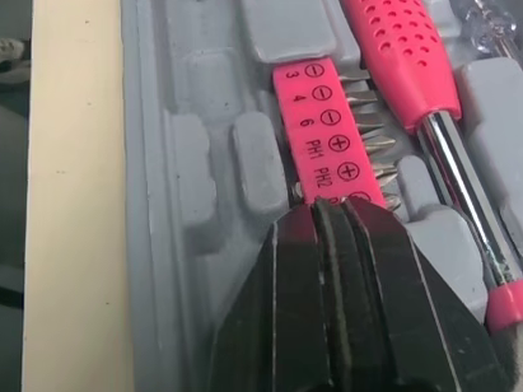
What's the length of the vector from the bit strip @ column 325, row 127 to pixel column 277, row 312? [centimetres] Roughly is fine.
That's roughly 6 cm.

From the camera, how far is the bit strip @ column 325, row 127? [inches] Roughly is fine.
Depth: 5 in.

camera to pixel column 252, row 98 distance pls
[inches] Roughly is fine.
It's roughly 5 in from the lens.

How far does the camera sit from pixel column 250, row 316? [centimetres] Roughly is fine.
Pixel column 250, row 316 sits about 7 cm away.

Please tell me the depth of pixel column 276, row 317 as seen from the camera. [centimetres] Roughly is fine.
6 cm.

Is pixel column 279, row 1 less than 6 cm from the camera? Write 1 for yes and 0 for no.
0

